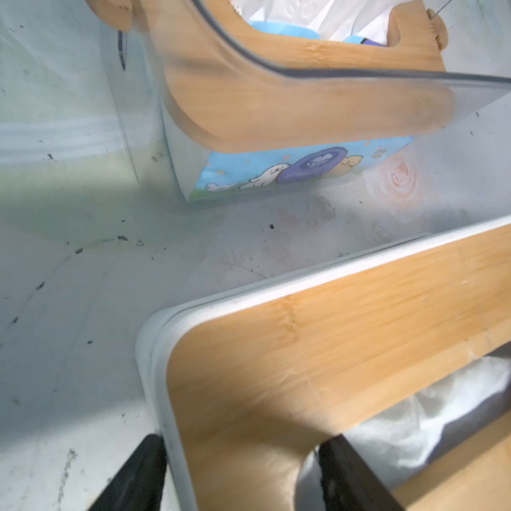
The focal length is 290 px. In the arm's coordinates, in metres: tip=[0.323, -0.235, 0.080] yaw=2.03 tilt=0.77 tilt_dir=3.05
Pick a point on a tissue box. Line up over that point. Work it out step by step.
Tissue box: at (374, 310)
Where the gripper would land: (243, 436)
Offset right in the image ≈ 0.045 m
Offset up in the image ≈ 0.038 m
Image right, in the arm's axes = (cos(yaw), sin(yaw)) = (cos(2.03), sin(2.03)) = (-0.443, 0.896)
Image up, in the arm's axes = (-sin(yaw), cos(yaw)) = (-0.896, -0.443)
Move = offset right × image right + offset up × image up = 0.045 × (-0.443, 0.896) + 0.038 × (-0.896, -0.443) = (-0.054, 0.023) m
New position = tip + move = (0.323, -0.235) + (-0.054, 0.023) = (0.269, -0.212) m
Distance to move = √((-0.054)² + 0.023²) = 0.059 m
Lined up already (within 0.02 m)? 0.059 ≥ 0.02, so no
